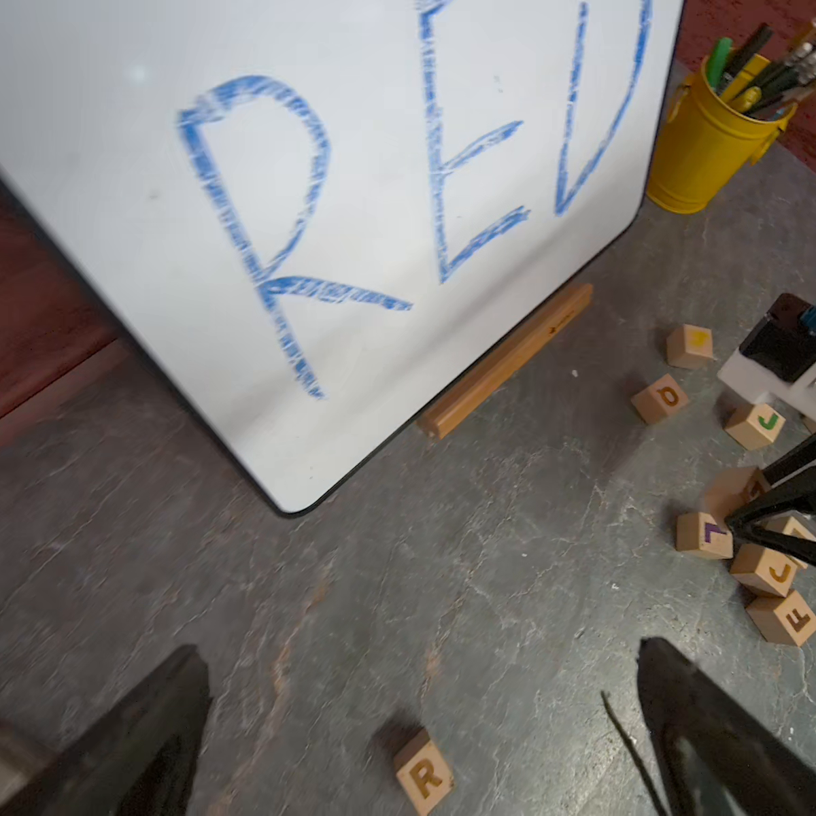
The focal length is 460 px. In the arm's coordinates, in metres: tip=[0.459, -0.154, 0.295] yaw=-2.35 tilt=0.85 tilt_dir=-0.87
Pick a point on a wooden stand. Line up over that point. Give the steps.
Wooden stand: at (447, 412)
Where the gripper would land: (383, 615)
Error right in the picture: about 0.043 m
Error up in the picture: about 0.135 m
Picture right, in the arm's axes = (cos(yaw), sin(yaw)) = (cos(-2.35), sin(-2.35)) = (-0.703, -0.711)
Picture up, in the arm's axes = (-sin(yaw), cos(yaw)) = (0.711, -0.703)
Move = error right * picture right + error up * picture up = 0.043 * (-0.703, -0.711) + 0.135 * (0.711, -0.703) = (0.066, -0.125) m
New position = tip + move = (0.459, -0.154) + (0.066, -0.125) = (0.525, -0.279) m
Distance to move = sqrt(0.066^2 + (-0.125)^2) = 0.141 m
Already lined up (within 0.02 m)? 0.141 >= 0.02, so no
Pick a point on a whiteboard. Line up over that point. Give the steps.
Whiteboard: at (320, 188)
Where the gripper would land: (383, 615)
Error right in the picture: about -0.041 m
Error up in the picture: about 0.175 m
Picture right, in the arm's axes = (cos(yaw), sin(yaw)) = (cos(-2.35), sin(-2.35)) = (-0.703, -0.711)
Picture up, in the arm's axes = (-sin(yaw), cos(yaw)) = (0.711, -0.703)
Move = error right * picture right + error up * picture up = -0.041 * (-0.703, -0.711) + 0.175 * (0.711, -0.703) = (0.153, -0.094) m
New position = tip + move = (0.459, -0.154) + (0.153, -0.094) = (0.612, -0.248) m
Distance to move = sqrt(0.153^2 + (-0.094)^2) = 0.180 m
Already lined up (within 0.02 m)? 0.180 >= 0.02, so no
